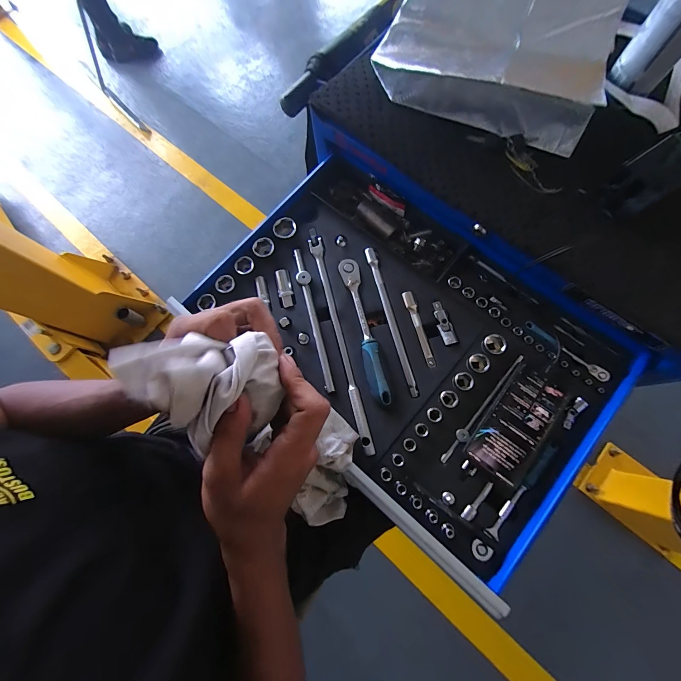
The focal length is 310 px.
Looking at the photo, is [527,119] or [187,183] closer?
[527,119]

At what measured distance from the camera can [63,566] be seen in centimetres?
20.0

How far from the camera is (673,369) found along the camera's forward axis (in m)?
0.420

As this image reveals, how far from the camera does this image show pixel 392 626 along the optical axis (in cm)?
170.7

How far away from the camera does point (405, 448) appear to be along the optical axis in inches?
17.00

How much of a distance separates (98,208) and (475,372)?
2065mm

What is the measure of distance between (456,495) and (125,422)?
40.4 centimetres

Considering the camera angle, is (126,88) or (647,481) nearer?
(647,481)

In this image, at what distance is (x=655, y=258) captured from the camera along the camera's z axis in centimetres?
46.2

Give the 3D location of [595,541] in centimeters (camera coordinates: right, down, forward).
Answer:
(105.3, 82.9, 128.8)

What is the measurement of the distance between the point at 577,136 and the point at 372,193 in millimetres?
307

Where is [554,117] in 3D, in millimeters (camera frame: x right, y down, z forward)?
(313, -325, 455)

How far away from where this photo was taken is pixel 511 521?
40.2 cm

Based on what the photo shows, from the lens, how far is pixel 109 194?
167.6cm

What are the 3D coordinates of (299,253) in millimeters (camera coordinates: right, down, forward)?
(-68, -146, 527)

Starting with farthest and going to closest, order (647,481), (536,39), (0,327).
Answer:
(0,327), (647,481), (536,39)

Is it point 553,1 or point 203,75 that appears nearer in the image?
point 553,1

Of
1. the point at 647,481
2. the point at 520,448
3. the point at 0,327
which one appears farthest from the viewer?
the point at 0,327

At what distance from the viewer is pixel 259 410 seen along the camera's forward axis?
8.90 inches

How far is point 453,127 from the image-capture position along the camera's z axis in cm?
48.4

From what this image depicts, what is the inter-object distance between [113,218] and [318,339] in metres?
1.779

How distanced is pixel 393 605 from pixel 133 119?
3124 millimetres

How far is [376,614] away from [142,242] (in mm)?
2402
